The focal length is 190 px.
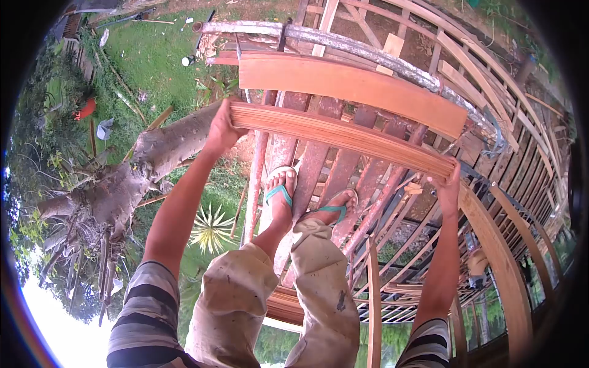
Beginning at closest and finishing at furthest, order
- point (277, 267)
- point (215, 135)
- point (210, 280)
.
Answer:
point (210, 280), point (215, 135), point (277, 267)

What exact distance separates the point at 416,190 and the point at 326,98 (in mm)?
1885

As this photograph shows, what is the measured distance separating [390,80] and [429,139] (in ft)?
7.211

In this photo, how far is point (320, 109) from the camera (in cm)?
47.4

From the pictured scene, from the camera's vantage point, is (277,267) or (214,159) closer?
(214,159)

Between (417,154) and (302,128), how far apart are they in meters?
0.278

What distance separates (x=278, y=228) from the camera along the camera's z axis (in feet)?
1.907

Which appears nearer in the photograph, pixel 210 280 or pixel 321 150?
pixel 210 280

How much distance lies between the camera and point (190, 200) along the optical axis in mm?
315

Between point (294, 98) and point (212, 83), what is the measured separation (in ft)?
7.056

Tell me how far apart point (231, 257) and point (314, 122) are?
344 millimetres

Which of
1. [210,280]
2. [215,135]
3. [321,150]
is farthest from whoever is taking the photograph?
[321,150]

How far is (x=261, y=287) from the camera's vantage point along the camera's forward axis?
13.91 inches

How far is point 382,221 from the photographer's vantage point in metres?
2.125

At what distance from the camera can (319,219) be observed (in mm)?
595

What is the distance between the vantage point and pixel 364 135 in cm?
38.3

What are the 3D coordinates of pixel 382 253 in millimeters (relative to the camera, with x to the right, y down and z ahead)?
(1617, 1233, 3025)

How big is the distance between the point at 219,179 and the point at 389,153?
2.859 meters

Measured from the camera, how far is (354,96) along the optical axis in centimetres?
37.5

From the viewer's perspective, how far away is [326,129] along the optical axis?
392 millimetres

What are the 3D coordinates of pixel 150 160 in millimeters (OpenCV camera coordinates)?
(-984, -176, 1001)

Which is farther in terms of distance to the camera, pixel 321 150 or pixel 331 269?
pixel 321 150

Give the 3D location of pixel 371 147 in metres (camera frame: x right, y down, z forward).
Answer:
(0.176, -0.087, 0.398)
